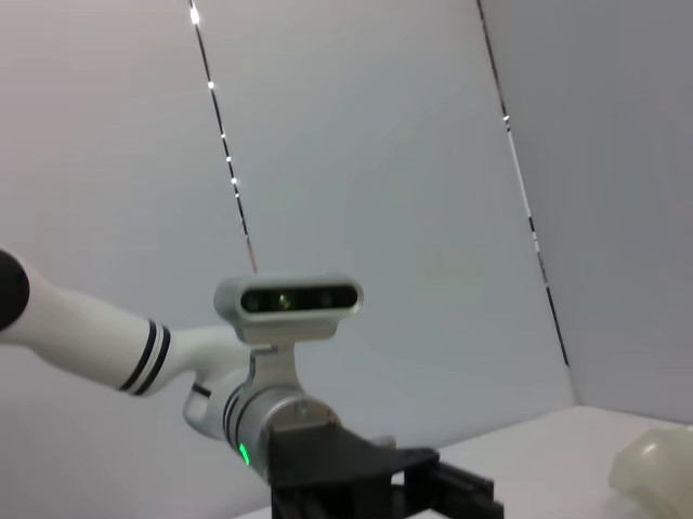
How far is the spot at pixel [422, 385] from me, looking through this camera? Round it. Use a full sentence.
The range from the camera to the spot at pixel [422, 385] is 89 centimetres.
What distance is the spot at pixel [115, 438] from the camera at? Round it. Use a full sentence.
The spot at pixel [115, 438] is at a depth of 79 centimetres.
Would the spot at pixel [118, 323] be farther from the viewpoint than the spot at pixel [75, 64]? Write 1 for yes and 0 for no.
0
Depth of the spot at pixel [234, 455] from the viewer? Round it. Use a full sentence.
The depth of the spot at pixel [234, 455] is 82 centimetres.
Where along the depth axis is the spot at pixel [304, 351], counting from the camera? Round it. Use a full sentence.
The spot at pixel [304, 351] has a depth from the camera of 86 centimetres.
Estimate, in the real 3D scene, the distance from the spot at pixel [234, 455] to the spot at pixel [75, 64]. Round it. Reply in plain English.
Straight-line distance, the spot at pixel [234, 455] to the spot at pixel [75, 64]: 53 centimetres.
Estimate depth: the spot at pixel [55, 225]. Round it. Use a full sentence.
The distance from the camera to the spot at pixel [55, 225] is 81 centimetres.
